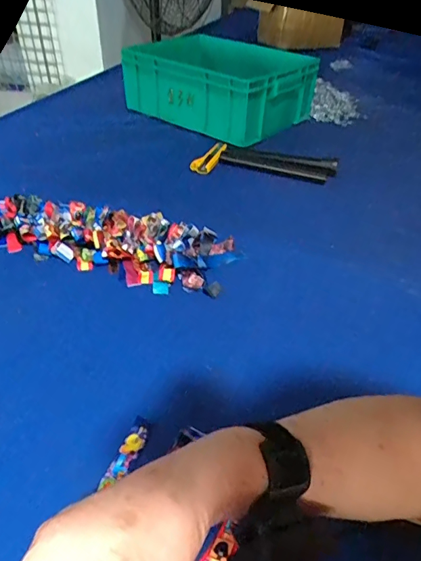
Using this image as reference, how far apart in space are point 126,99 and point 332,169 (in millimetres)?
633

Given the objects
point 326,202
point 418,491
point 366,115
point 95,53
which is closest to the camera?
point 418,491

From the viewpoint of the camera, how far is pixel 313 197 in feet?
2.828

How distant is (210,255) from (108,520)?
1.548ft

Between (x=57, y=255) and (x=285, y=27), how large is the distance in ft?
4.684

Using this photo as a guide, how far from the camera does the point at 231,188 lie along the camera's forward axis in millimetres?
913

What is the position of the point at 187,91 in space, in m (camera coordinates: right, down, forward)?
(-0.053, -0.441, 1.035)

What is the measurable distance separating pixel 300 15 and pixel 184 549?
180.5 centimetres

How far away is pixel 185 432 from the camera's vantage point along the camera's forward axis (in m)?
0.430

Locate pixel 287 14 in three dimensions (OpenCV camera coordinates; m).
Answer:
(0.283, -0.982, 1.636)

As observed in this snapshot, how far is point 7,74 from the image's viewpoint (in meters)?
2.283

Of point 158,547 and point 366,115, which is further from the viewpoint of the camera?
point 366,115

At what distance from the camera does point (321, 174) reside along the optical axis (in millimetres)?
859

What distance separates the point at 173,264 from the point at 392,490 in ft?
1.257

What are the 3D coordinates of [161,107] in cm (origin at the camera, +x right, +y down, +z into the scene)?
(-12.6, -44.4, 114.0)

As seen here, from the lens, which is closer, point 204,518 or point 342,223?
point 204,518

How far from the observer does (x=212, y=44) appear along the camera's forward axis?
116.8 centimetres

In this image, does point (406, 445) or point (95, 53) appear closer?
point (406, 445)

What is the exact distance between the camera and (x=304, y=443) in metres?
0.298

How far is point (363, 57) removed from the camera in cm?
129.2

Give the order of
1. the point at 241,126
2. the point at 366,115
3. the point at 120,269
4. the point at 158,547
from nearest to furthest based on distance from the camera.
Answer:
the point at 158,547, the point at 120,269, the point at 241,126, the point at 366,115

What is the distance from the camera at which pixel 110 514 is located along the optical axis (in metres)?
0.218

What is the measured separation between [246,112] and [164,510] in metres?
0.879
